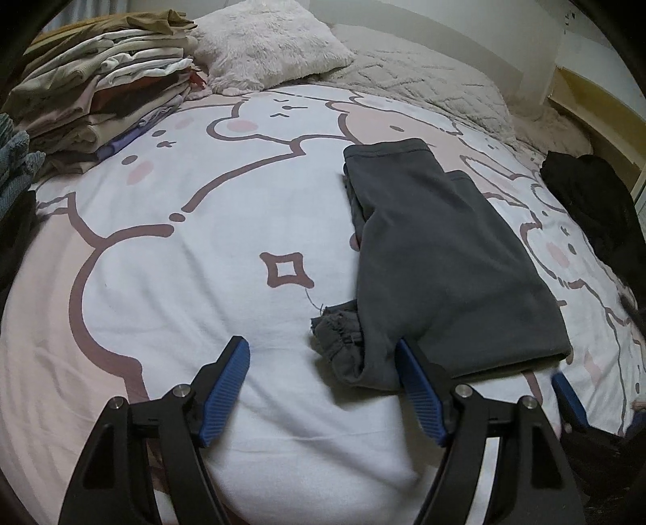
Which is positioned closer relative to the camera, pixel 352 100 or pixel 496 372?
pixel 496 372

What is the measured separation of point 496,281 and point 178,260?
0.198 metres

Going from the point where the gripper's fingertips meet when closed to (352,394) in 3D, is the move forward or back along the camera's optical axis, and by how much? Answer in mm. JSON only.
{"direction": "back", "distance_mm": 29}

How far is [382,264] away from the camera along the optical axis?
13.3 cm

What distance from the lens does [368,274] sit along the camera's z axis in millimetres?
130

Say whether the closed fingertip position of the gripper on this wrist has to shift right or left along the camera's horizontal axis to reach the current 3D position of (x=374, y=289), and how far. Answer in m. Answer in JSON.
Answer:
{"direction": "right", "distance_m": 0.027}

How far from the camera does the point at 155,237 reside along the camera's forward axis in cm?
14.2

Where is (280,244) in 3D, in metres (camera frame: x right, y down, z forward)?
(-0.025, -0.021, 0.152)

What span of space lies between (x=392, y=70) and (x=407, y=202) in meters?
0.629

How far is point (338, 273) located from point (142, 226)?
0.473ft

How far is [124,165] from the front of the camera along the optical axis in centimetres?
19.8

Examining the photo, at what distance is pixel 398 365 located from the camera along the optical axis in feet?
0.334

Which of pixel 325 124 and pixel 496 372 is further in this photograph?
pixel 325 124

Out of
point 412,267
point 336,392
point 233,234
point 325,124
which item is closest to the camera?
point 336,392

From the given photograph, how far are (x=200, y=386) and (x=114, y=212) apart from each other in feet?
0.573

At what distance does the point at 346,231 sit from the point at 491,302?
0.106 meters

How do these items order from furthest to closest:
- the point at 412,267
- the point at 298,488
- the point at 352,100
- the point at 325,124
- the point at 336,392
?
the point at 352,100 → the point at 325,124 → the point at 412,267 → the point at 336,392 → the point at 298,488

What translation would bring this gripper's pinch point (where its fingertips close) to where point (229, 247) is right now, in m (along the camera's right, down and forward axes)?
(-0.055, -0.053, 0.015)

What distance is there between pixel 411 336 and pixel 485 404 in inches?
2.10

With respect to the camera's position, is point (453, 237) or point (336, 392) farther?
point (453, 237)

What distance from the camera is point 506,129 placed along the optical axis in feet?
1.763

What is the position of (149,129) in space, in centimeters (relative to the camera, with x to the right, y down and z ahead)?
(-26.5, -23.1, 26.8)

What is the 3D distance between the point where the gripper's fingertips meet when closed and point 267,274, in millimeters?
47

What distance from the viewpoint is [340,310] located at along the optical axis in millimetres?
119

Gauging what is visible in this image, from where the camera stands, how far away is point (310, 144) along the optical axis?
0.832 feet

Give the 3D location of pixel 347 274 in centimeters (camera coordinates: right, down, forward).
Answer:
(1.6, -0.2, 14.4)

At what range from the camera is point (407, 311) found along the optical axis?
0.379ft
